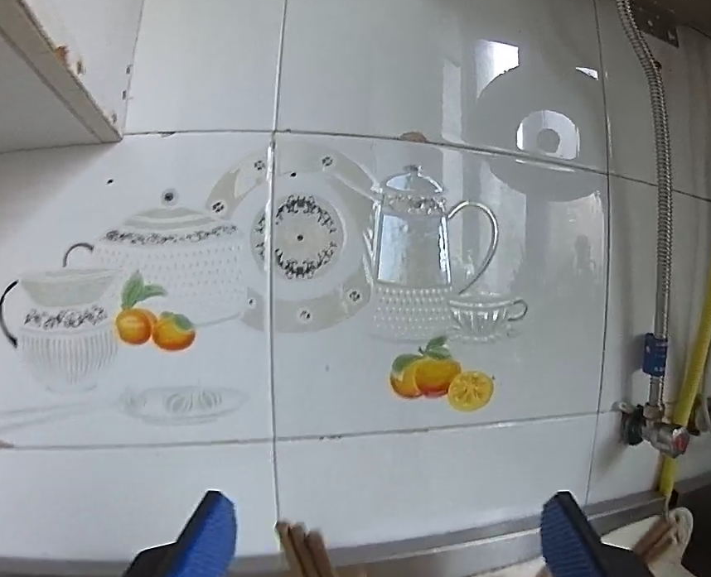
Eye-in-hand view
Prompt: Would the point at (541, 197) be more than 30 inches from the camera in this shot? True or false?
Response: False

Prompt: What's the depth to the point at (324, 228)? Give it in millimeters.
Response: 410 millimeters

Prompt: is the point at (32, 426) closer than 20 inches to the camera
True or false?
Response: True

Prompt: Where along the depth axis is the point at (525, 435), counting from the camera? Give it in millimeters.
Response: 461 millimeters

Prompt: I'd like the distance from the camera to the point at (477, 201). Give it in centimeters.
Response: 44.1 centimeters

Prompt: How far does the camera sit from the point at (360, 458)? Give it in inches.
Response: 16.6 inches

